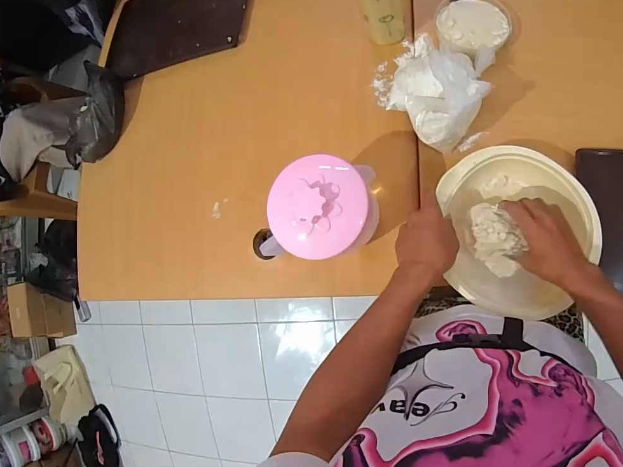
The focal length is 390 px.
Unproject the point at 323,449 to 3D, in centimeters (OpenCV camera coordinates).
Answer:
(0.2, 18.8, 30.8)

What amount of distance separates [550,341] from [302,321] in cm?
108.3

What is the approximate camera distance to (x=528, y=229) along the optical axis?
1.354 ft

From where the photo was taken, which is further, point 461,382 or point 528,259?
point 528,259

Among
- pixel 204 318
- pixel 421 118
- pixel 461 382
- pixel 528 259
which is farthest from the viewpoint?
pixel 204 318

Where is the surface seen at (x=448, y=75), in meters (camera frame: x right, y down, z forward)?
(0.157, -0.200, 0.437)

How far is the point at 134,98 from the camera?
728mm

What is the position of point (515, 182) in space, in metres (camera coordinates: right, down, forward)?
(0.289, -0.080, 0.505)

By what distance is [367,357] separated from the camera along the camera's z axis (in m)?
0.368

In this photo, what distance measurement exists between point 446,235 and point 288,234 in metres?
0.187

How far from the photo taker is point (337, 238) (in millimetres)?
438

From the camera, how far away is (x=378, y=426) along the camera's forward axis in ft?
0.907

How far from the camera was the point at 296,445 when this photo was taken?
321mm

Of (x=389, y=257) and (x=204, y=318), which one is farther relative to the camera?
(x=204, y=318)

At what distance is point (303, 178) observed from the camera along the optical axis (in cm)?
44.1

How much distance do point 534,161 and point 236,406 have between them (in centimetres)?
140.0

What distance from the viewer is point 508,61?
0.529 m

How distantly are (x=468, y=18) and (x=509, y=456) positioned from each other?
0.603 metres

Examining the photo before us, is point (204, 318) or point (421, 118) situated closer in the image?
point (421, 118)

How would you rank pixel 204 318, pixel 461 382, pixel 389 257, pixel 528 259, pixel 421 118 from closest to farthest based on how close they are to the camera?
pixel 461 382 < pixel 528 259 < pixel 421 118 < pixel 389 257 < pixel 204 318

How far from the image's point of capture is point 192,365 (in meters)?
1.503

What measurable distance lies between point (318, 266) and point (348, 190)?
190 mm

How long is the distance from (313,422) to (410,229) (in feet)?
0.827
